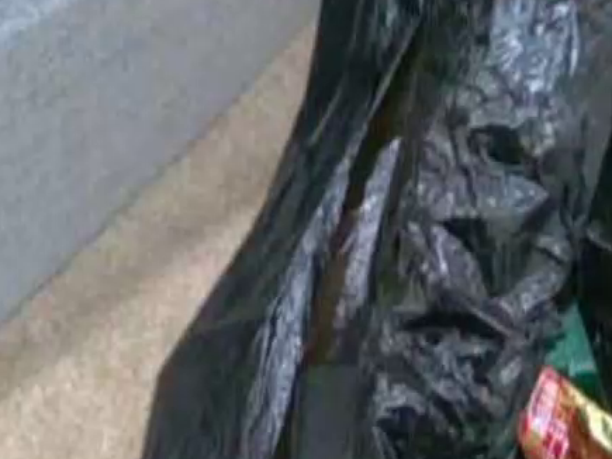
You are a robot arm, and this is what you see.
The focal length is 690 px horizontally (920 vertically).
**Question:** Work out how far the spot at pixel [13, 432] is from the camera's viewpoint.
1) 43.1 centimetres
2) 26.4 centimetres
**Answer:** 1

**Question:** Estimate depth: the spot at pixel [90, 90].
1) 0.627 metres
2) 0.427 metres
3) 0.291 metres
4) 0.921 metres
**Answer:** 2

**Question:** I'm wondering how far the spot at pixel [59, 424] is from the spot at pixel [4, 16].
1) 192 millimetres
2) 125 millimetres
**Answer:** 1

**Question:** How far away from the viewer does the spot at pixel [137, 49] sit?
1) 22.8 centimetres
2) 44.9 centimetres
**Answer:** 2

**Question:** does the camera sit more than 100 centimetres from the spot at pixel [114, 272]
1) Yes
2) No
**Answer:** 2

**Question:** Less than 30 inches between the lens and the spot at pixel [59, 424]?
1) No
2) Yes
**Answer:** 2

